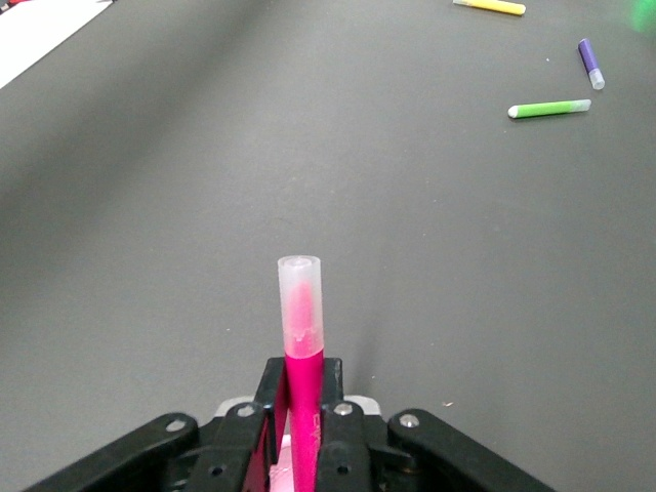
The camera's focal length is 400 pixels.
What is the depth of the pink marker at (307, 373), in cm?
14.9
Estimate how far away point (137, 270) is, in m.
0.350
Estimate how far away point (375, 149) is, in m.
0.475
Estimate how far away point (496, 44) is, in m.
0.655
